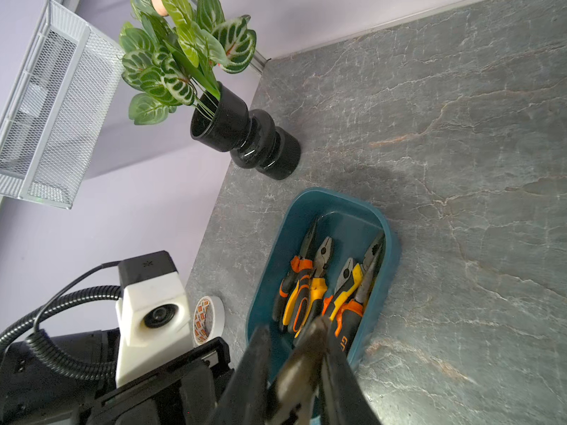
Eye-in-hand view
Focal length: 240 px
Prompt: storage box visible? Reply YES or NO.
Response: YES.

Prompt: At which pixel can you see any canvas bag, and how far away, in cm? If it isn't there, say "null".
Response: null

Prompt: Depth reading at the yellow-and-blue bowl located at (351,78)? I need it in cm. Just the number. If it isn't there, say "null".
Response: null

